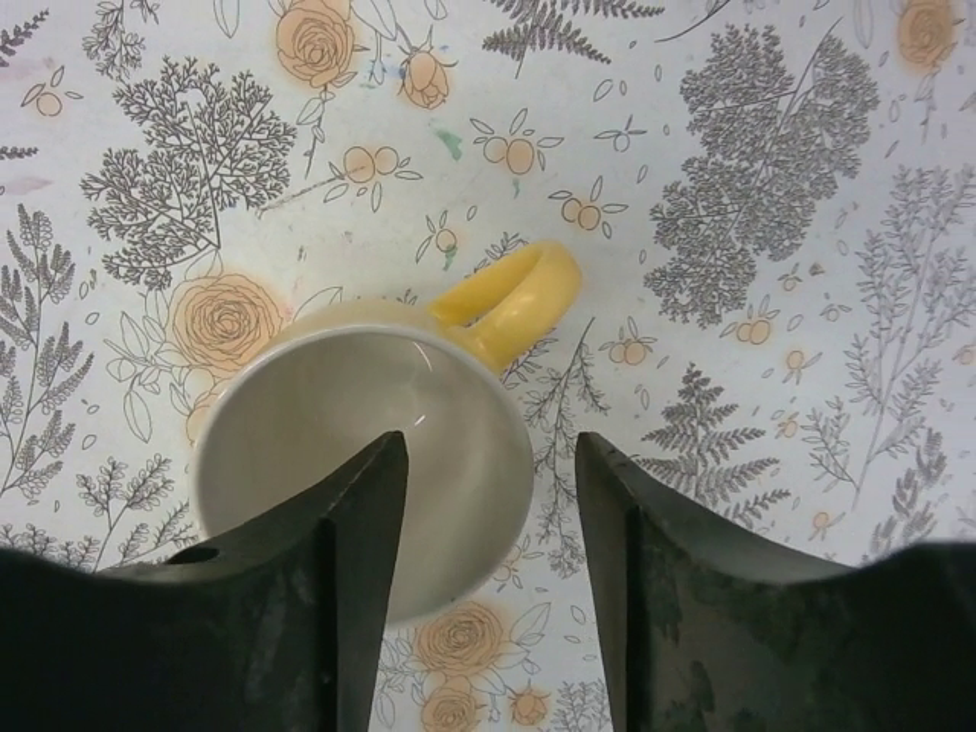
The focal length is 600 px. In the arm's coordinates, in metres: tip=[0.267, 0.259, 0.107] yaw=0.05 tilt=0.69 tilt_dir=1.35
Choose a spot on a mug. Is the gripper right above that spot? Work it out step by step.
Mug: pixel (360, 369)
Going straight down, the gripper lands at: (450, 389)
Error right in the image ≈ -0.031 m
Error up in the image ≈ 0.006 m
Image right, in the arm's axes = (cos(yaw), sin(yaw)) = (cos(0.05), sin(0.05)) = (0.999, 0.050)
Image up, in the arm's axes = (-sin(yaw), cos(yaw)) = (-0.050, 0.999)
Move = error right × image right + error up × image up = -0.031 × (0.999, 0.050) + 0.006 × (-0.050, 0.999) = (-0.031, 0.004) m
Target = tip + move = (0.267, 0.259) + (-0.031, 0.004) = (0.236, 0.263) m
Length of the move = √((-0.031)² + 0.004²) = 0.031 m
Lined up (within 0.02 m)? 0.031 ≥ 0.02, so no
